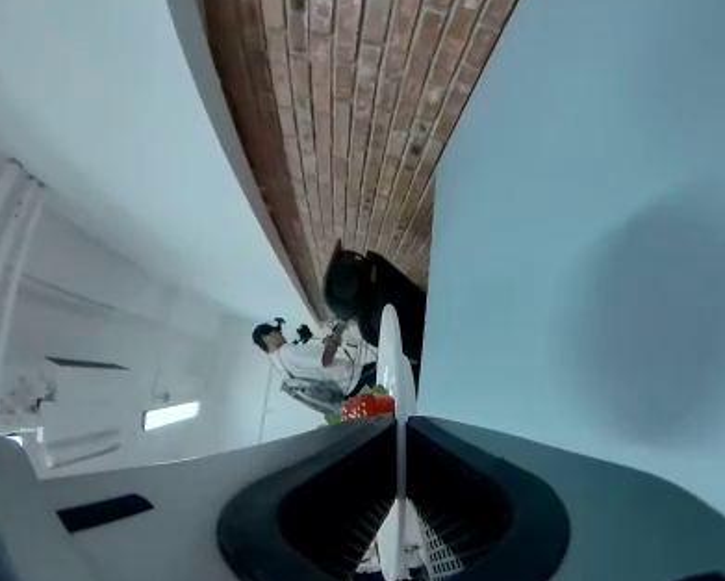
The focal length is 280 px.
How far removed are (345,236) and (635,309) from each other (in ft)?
4.620

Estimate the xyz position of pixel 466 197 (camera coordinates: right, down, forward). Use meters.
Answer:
(0.214, -0.194, 0.536)

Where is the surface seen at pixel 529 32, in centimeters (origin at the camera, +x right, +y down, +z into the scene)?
(25.6, -41.8, 29.7)

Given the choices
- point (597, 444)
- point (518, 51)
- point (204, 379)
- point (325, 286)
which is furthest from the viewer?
point (204, 379)

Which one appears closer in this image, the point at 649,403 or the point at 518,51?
the point at 649,403

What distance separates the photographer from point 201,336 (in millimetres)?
3799

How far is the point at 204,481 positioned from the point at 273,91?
34.47 inches

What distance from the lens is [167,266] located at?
2.149 meters

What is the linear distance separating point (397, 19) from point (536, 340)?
0.647 m

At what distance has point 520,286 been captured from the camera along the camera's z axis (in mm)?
303

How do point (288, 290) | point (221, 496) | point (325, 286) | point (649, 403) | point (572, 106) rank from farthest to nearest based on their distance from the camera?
point (288, 290) > point (325, 286) > point (572, 106) > point (649, 403) > point (221, 496)

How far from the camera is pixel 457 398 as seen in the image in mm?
445

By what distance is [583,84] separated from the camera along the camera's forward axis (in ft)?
0.640

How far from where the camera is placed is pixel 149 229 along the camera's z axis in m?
1.431

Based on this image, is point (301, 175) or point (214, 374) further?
point (214, 374)

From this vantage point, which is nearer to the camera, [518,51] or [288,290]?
[518,51]

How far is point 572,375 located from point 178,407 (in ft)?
13.712

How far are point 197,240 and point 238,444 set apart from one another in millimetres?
3583

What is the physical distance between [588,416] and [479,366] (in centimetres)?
21.3

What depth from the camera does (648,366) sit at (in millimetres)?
126

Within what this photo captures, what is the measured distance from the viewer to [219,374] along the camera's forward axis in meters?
4.051

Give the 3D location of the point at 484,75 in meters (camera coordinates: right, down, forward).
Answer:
(0.259, -0.479, 0.483)

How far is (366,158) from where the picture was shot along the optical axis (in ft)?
2.889
